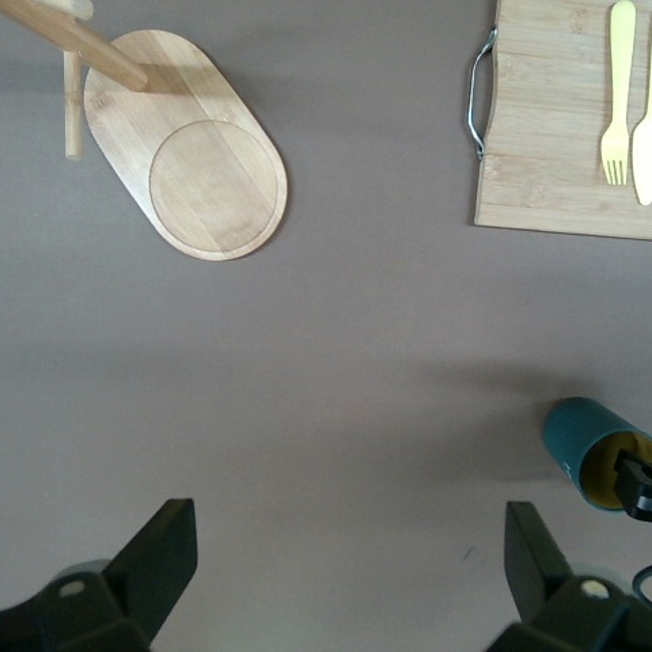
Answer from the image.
Q1. does the gripper need to shift right to line up with the cup at pixel (x=586, y=435)
(Y/N)
A1. Y.

Q2. Estimate the distance between the camera and the cup at pixel (x=586, y=435). Report lengths in cm.
A2. It's 47.8 cm away.

